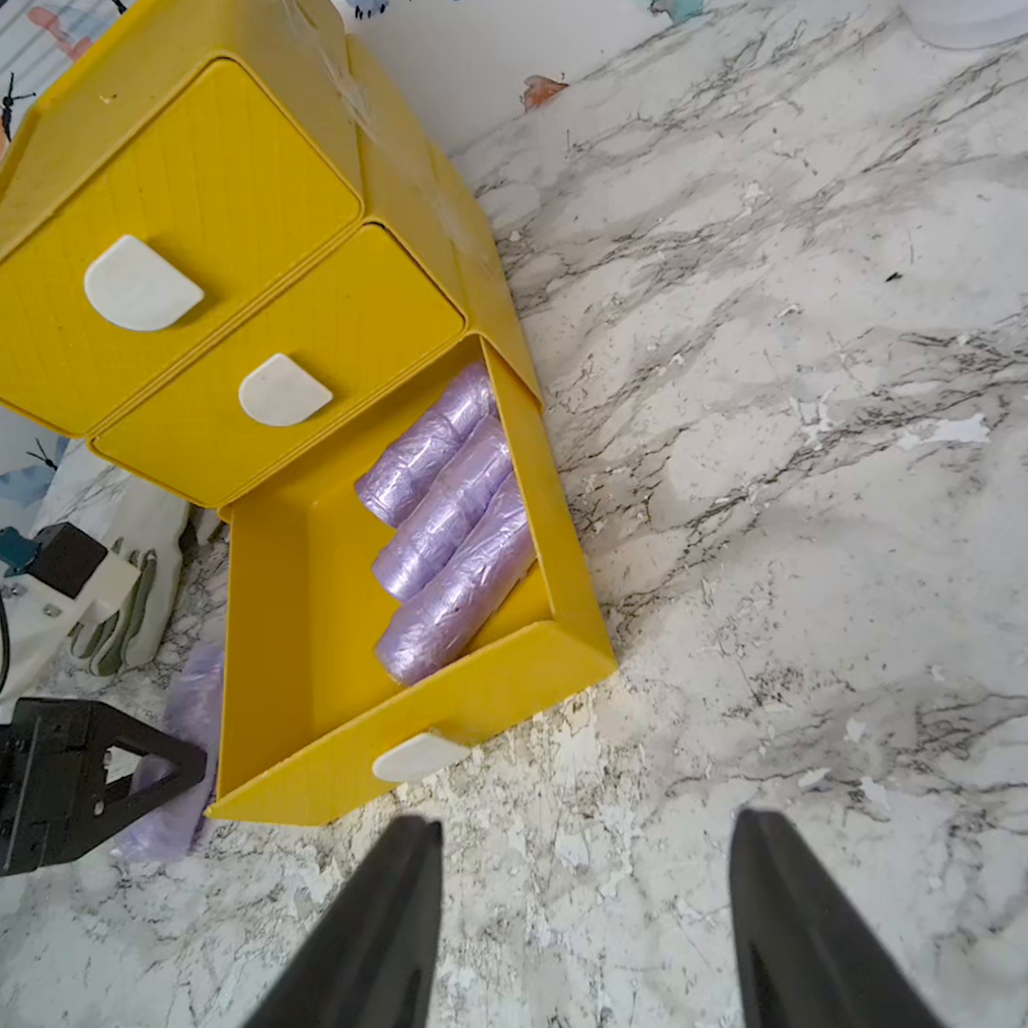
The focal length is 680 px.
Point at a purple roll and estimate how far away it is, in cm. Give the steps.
Position in the image: (390, 489)
Edge pixels: (372, 511), (487, 376)
Size in the image = sqrt((487 - 372)^2 + (511 - 376)^2) = 177 px
True size ≈ 9.6 cm
Distance from the camera = focal length * true size / size in the image = 680 * 9.6 / 177 = 36.9 cm
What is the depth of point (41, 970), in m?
0.405
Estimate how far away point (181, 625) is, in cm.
48.9
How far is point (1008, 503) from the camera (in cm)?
25.9
